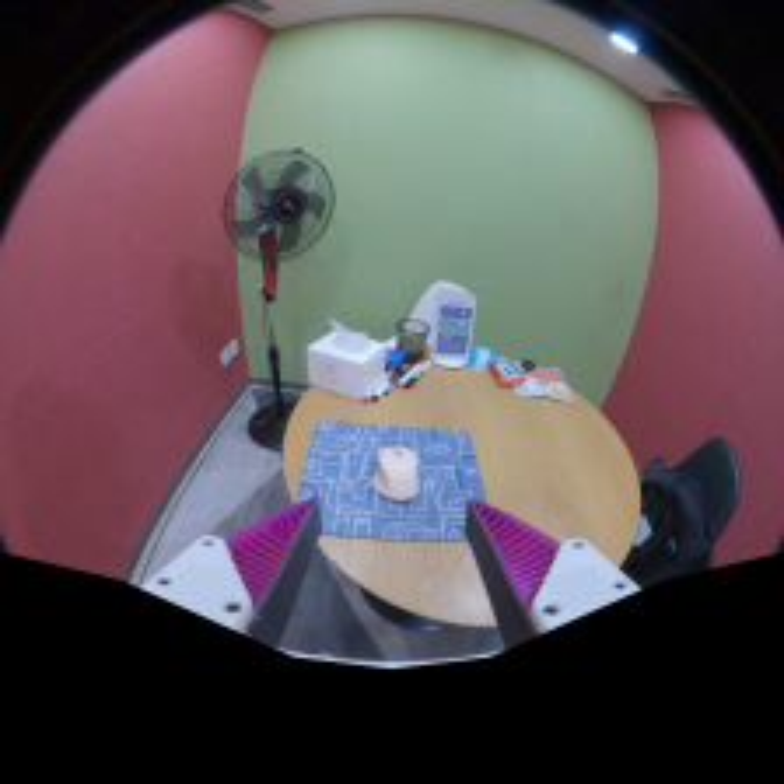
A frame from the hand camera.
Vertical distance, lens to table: 39.7 centimeters
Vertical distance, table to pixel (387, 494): 1.6 centimeters
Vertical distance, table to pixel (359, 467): 0.0 centimeters
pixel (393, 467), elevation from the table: 4.8 centimeters
